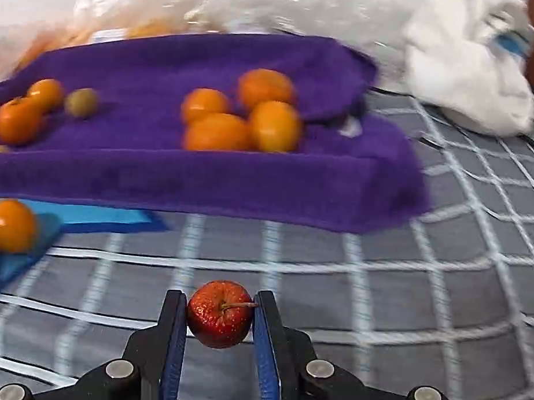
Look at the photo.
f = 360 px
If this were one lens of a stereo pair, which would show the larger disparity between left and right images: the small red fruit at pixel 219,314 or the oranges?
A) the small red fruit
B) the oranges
A
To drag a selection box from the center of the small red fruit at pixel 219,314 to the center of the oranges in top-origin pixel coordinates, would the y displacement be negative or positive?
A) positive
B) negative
B
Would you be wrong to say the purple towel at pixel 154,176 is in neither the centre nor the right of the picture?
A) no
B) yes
A
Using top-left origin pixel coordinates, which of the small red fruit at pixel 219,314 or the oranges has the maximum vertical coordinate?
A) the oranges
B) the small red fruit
B
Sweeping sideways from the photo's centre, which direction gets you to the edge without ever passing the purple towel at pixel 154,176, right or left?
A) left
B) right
B
